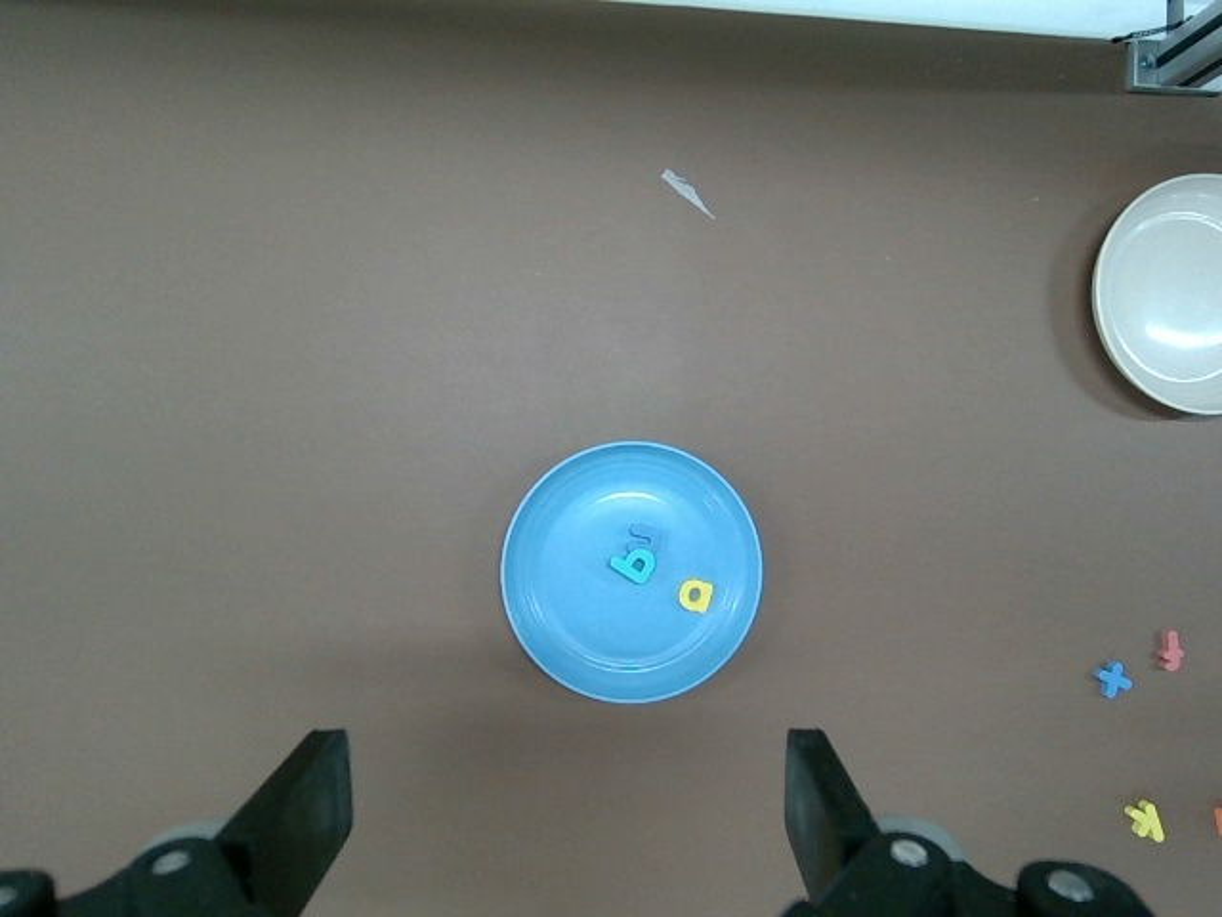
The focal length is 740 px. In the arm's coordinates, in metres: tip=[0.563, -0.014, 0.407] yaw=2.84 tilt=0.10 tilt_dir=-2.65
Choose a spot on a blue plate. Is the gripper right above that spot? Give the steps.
Blue plate: pixel (621, 639)
Going straight down, the gripper lands at: (567, 540)
Gap right in the picture ≈ 0.040 m
Gap up in the picture ≈ -0.078 m
Picture right, in the arm's axes = (cos(yaw), sin(yaw)) = (cos(2.84), sin(2.84)) = (-0.955, 0.297)
Picture up, in the arm's axes = (-sin(yaw), cos(yaw)) = (-0.297, -0.955)
Move = gap right · picture right + gap up · picture up = 0.040 · (-0.955, 0.297) + (-0.078) · (-0.297, -0.955) = (-0.015, 0.086) m
New position = tip + move = (0.563, -0.014) + (-0.015, 0.086) = (0.548, 0.072) m
Distance to move = √((-0.015)² + 0.086²) = 0.087 m
Lined up (within 0.02 m)? 0.087 ≥ 0.02, so no
